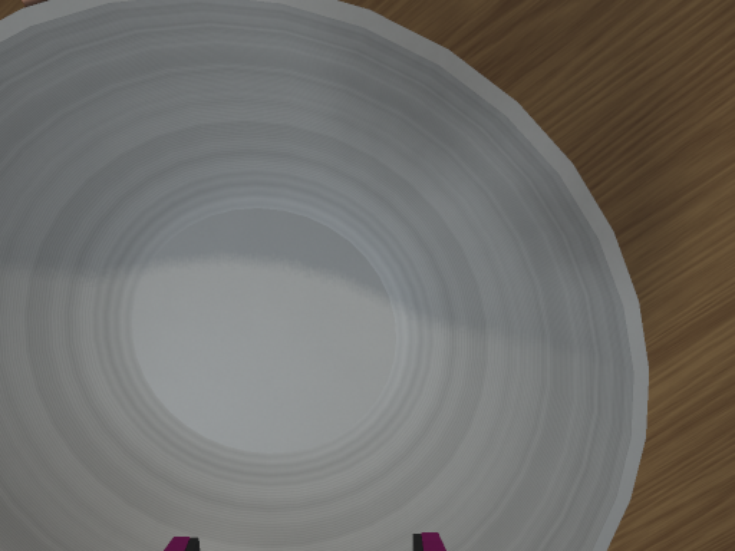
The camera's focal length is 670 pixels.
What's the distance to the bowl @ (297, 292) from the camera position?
181 mm
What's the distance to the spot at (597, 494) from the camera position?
146 mm
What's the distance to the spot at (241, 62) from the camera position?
136 mm
